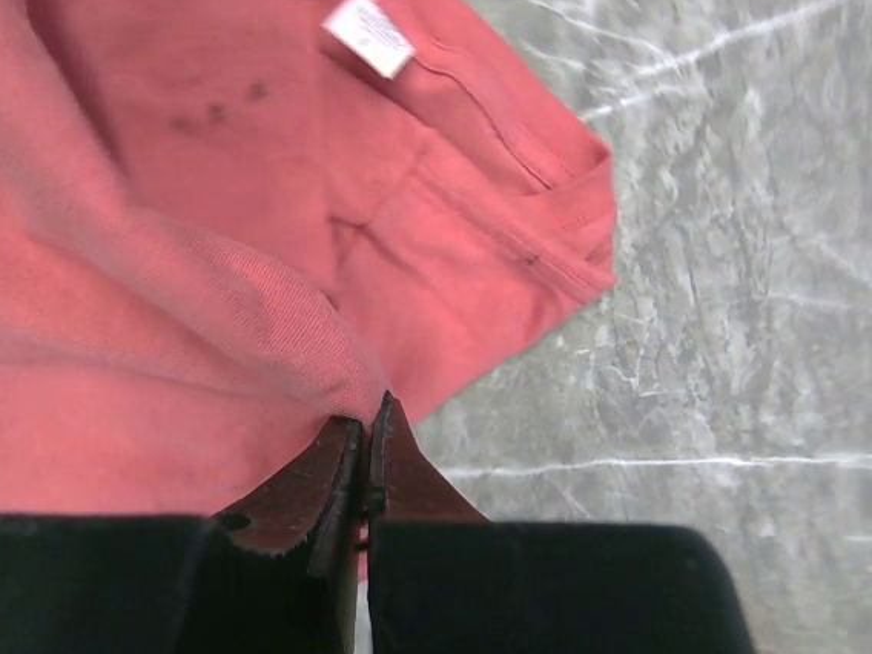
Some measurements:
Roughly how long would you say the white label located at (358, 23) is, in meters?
around 0.03 m
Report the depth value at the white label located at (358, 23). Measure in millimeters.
Depth: 204 mm.
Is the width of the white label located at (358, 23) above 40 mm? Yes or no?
No
